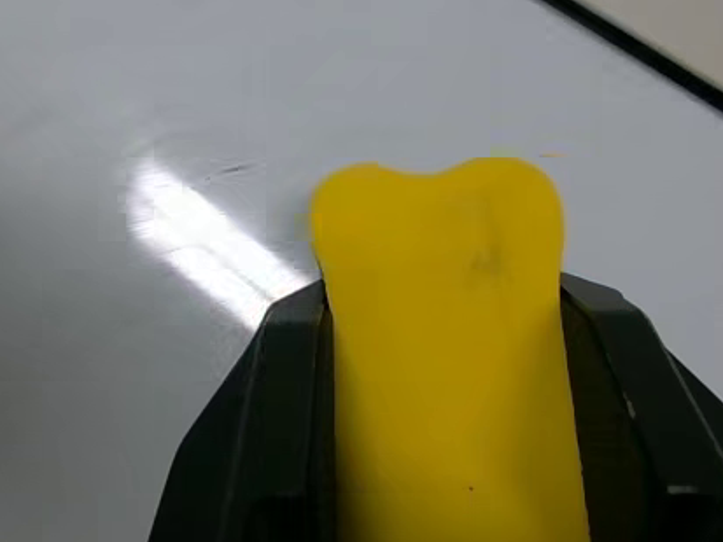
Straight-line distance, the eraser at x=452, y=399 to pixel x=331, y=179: 0.03 m.
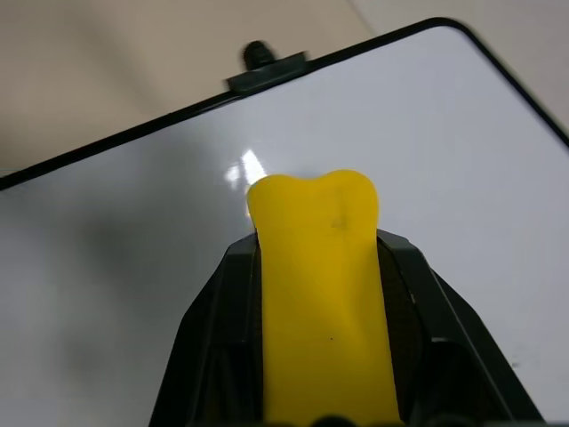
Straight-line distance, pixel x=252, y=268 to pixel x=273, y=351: 0.02 m.
